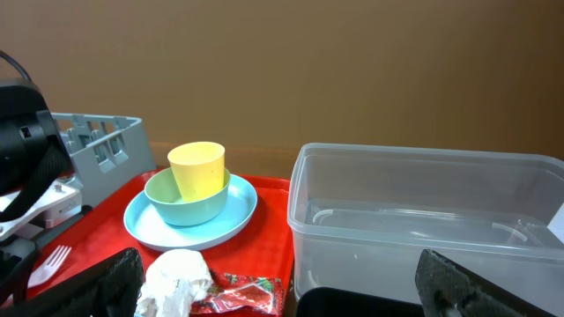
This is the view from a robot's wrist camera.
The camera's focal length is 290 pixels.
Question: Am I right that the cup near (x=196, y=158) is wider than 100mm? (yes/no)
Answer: no

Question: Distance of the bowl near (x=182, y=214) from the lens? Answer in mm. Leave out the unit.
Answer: 362

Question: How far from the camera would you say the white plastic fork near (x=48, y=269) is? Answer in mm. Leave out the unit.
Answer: 320

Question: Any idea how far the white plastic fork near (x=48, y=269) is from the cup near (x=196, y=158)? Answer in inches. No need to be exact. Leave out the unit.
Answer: 8

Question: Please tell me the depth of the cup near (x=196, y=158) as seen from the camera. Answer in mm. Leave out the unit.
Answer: 390

